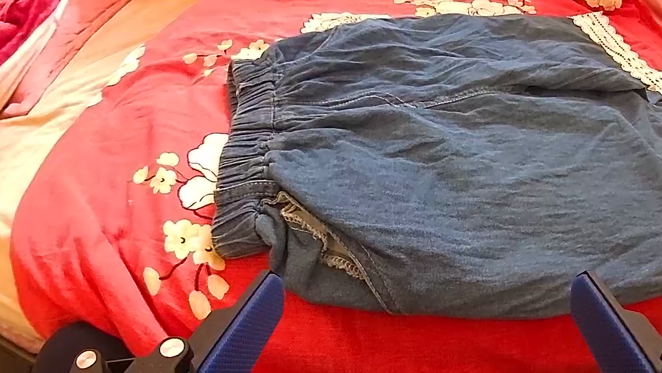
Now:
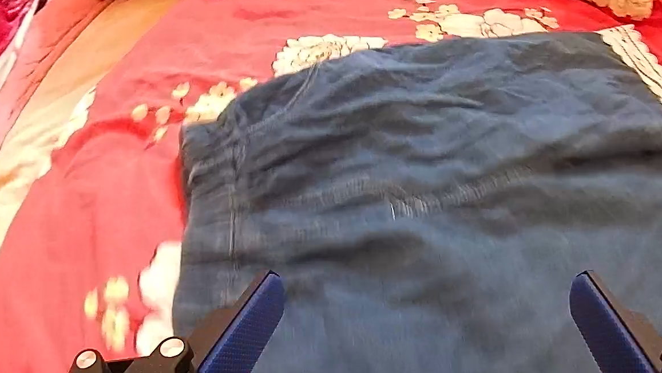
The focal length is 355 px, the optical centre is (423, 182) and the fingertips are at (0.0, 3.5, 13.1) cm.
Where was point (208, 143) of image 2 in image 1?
[253, 70]
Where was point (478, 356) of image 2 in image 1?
[449, 190]
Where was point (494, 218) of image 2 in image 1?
[464, 115]
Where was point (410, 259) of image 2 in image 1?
[401, 130]
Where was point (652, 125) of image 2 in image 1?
[600, 70]
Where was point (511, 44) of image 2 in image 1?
[490, 19]
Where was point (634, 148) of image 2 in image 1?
[584, 86]
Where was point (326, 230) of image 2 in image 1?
[342, 113]
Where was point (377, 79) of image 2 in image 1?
[383, 35]
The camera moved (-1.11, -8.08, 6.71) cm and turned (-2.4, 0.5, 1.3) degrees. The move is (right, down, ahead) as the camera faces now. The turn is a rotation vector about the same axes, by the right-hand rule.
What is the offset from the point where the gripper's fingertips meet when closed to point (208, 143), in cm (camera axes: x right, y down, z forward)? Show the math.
Match in image 1: (253, 70)
Lens distortion: too large to triangulate
Depth: about 20.9 cm
Right of the camera: about -14.6 cm
Down from the camera: about -2.6 cm
From the fingertips = (right, down, depth) - fingertips = (-14.6, -2.6, 20.9) - (0.0, 3.5, 13.1) = (-14.6, -6.1, 7.8) cm
Would the fingertips close on that exact spot? no
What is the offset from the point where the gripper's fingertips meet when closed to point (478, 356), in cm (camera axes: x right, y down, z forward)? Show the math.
Match in image 1: (449, 190)
Lens distortion: too large to triangulate
Depth: about 13.9 cm
Right of the camera: about 2.4 cm
Down from the camera: about 7.5 cm
From the fingertips = (right, down, depth) - fingertips = (2.4, 7.5, 13.9) - (0.0, 3.5, 13.1) = (2.4, 4.0, 0.8) cm
Would the fingertips close on that exact spot? no
